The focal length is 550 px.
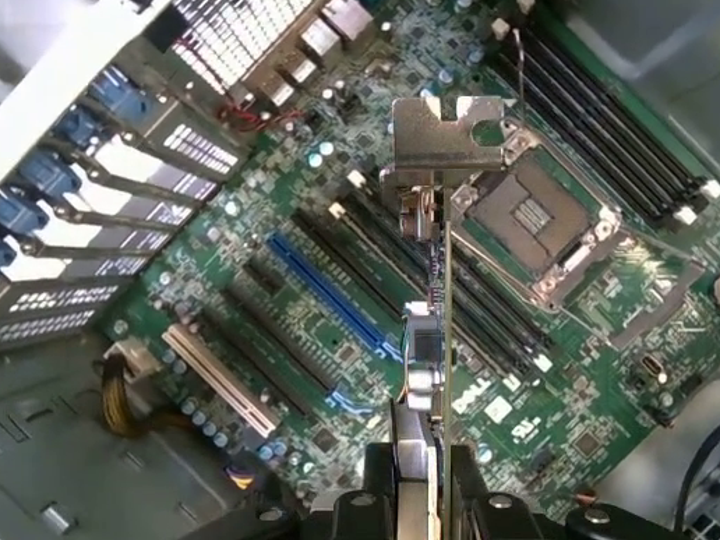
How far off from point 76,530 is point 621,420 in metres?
0.287

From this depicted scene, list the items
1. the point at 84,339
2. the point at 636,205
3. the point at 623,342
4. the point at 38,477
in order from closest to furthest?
1. the point at 38,477
2. the point at 623,342
3. the point at 636,205
4. the point at 84,339

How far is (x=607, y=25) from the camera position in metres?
0.294

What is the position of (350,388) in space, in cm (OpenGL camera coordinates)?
(-0.5, -7.1, -32.8)

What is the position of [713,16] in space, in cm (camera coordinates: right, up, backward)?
(14.9, 10.7, -22.8)

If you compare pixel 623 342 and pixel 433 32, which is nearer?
pixel 623 342

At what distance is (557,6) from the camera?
0.310 m

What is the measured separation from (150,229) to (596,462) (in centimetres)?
28.8

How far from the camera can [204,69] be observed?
257 mm

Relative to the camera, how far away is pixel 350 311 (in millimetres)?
318

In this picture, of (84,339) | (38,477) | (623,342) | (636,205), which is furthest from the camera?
(84,339)

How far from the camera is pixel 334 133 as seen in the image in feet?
1.071

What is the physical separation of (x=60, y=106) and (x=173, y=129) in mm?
56

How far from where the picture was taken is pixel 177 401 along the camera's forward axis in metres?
0.336

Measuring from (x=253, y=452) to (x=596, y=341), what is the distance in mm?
214

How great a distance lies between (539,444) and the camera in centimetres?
31.9

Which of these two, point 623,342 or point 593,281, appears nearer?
point 623,342

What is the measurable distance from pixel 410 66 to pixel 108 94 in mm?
177

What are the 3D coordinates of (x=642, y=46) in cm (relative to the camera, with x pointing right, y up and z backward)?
(14.7, 11.6, -28.3)

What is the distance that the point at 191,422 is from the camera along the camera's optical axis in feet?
1.093

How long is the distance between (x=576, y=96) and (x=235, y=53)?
188 millimetres

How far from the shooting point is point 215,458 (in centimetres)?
32.8
